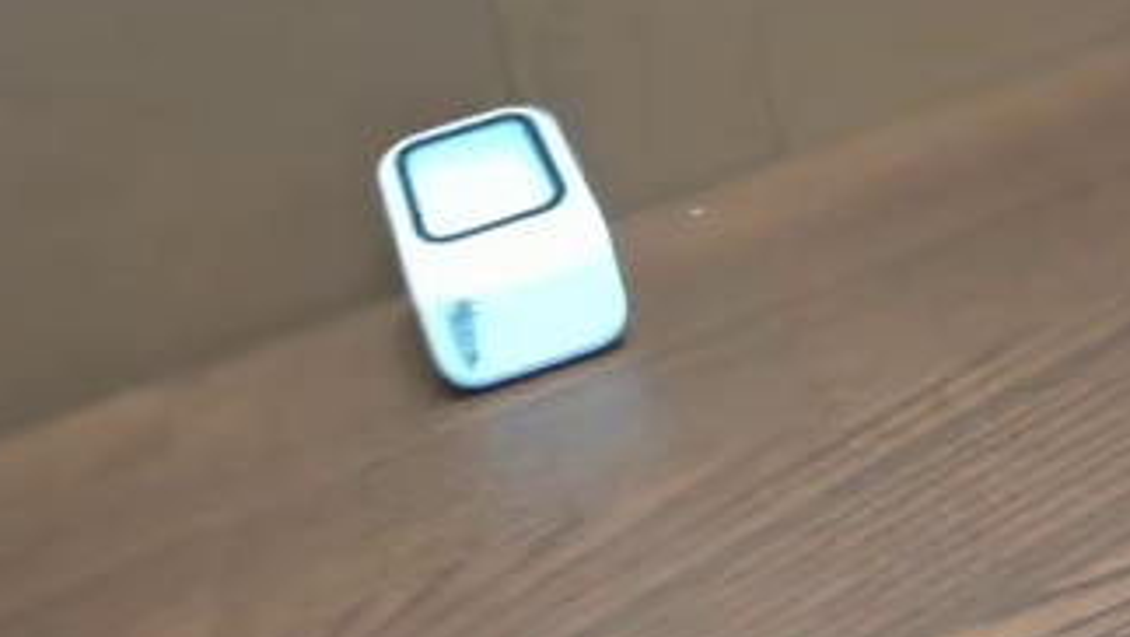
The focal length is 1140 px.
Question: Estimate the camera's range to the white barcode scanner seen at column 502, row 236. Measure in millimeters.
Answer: That's 500 millimeters.

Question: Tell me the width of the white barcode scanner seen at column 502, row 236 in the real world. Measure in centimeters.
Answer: Around 8.9 centimeters, I'd say.

